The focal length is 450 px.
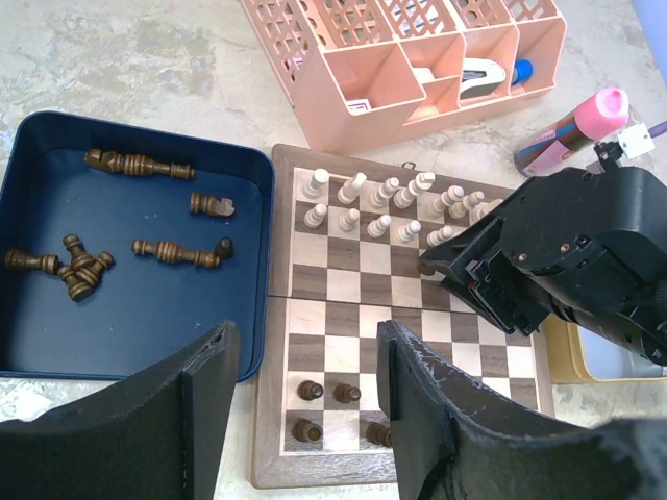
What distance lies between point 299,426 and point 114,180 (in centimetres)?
25.0

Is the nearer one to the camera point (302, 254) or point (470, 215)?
point (302, 254)

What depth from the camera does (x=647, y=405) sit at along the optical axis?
19.67 inches

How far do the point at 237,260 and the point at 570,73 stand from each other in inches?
21.68

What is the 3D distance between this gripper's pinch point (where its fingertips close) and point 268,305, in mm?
220

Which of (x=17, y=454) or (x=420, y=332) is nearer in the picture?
(x=17, y=454)

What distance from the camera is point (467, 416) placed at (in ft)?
0.23

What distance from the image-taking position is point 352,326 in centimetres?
38.2

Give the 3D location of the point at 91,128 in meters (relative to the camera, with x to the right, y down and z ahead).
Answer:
(-0.182, -0.091, 0.337)

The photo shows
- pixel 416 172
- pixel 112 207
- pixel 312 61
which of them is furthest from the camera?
pixel 416 172

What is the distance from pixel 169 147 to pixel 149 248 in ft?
0.27

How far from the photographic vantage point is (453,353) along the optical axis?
0.41 m

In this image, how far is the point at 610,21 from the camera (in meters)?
0.71

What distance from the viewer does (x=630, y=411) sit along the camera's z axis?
48.9cm

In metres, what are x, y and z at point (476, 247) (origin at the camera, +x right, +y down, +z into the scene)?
(0.105, -0.002, 0.327)

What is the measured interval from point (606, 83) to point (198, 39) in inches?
22.70

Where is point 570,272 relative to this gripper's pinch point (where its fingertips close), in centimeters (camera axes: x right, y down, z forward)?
(11.5, -1.6, 5.5)

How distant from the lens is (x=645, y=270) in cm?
19.6

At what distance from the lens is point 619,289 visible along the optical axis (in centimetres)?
20.9

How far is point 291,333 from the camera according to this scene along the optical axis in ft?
1.19

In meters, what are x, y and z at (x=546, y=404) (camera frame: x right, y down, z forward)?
(0.205, 0.149, 0.425)

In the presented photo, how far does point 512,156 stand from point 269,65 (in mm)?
304

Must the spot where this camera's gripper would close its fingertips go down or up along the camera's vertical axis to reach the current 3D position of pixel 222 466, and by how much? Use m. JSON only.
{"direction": "down", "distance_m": 0.138}

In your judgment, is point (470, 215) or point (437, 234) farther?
point (470, 215)

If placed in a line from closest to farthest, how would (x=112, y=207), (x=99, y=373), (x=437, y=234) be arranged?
(x=99, y=373), (x=112, y=207), (x=437, y=234)

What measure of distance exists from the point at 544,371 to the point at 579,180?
288mm

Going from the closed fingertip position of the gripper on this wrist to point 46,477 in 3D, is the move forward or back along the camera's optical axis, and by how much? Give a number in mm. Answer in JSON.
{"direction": "back", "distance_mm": 98}
